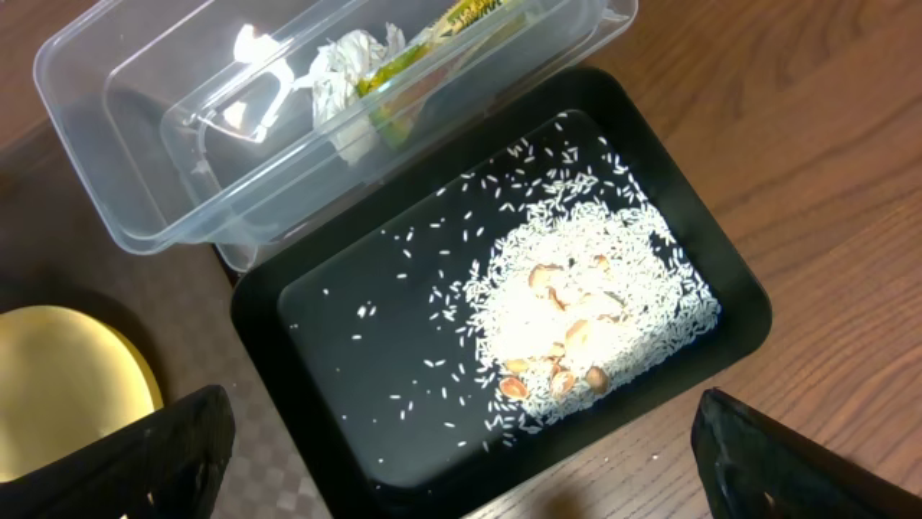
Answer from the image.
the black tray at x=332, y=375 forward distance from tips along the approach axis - 18.0 centimeters
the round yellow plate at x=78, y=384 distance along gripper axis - 19.6 centimeters
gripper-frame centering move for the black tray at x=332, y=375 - 8.5 centimeters to the left, 13.1 centimeters down
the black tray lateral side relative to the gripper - left
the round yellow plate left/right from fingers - 27.8 centimeters to the left
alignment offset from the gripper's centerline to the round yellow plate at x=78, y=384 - 27.8 centimeters to the left, 15.4 centimeters down
